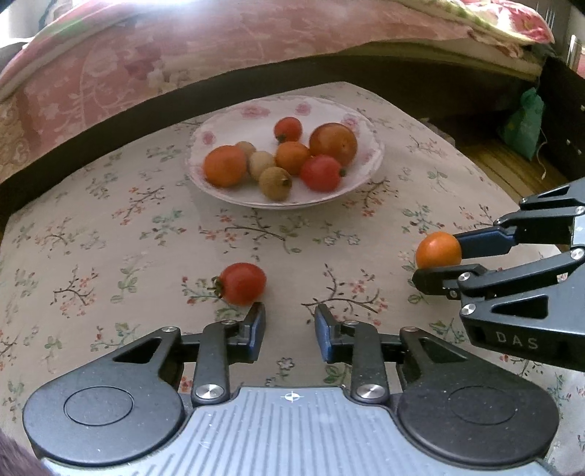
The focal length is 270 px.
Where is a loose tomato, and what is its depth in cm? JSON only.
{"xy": [241, 282], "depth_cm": 16.0}
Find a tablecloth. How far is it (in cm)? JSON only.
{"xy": [109, 234], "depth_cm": 21.3}
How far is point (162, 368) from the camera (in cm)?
6.8
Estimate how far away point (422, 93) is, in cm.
47.6
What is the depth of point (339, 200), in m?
0.230
